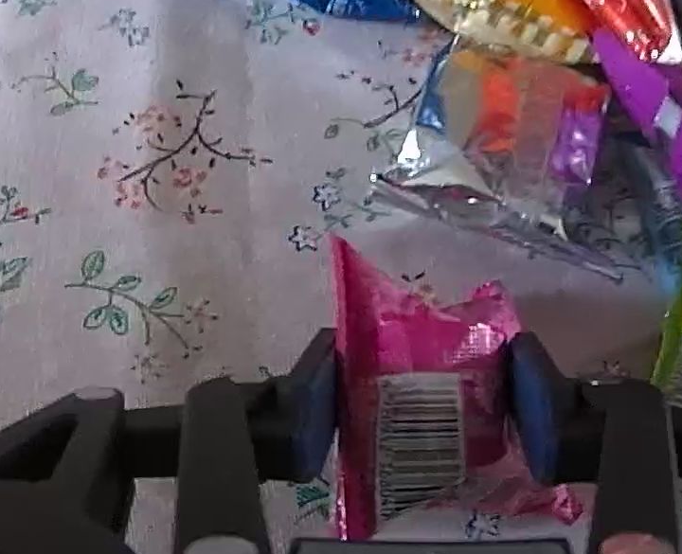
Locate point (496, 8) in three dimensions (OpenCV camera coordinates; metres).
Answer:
(0.052, -0.091, 0.225)

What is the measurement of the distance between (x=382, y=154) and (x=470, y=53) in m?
0.044

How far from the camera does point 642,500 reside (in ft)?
0.229

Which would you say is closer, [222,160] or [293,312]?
[293,312]

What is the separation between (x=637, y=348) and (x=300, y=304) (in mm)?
101

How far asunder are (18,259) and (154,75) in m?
0.080

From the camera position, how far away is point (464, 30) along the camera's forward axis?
9.51 inches

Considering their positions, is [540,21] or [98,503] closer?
[98,503]

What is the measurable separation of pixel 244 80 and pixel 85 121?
0.189 ft

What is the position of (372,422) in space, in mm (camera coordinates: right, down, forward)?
(5, 27, 126)

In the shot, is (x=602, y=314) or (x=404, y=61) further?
(x=404, y=61)

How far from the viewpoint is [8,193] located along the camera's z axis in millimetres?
205

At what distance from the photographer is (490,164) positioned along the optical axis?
186mm

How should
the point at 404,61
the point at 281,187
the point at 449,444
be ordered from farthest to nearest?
the point at 404,61 > the point at 281,187 > the point at 449,444

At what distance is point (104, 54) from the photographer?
0.237m

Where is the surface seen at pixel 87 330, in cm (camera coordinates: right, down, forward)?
(-7.0, 1.6, 18.5)

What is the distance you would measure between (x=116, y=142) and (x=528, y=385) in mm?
157

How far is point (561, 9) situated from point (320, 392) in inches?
6.65

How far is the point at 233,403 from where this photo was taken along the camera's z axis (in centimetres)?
9.7

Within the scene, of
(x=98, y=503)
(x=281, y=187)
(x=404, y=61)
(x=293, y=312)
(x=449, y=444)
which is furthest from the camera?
(x=404, y=61)

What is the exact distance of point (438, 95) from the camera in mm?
206

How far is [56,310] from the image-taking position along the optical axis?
187 millimetres

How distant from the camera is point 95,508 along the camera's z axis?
0.075 meters
